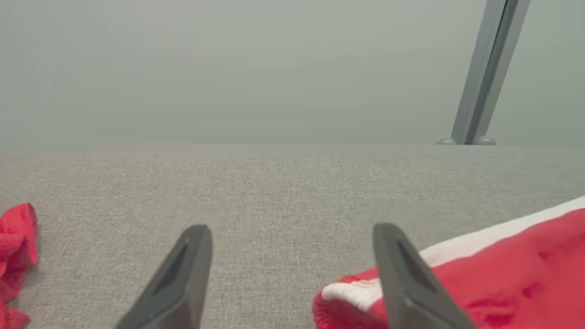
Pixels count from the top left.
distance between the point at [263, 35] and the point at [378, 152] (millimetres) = 315
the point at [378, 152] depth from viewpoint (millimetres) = 382
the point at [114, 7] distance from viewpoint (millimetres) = 589
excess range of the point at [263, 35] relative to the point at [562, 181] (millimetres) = 291
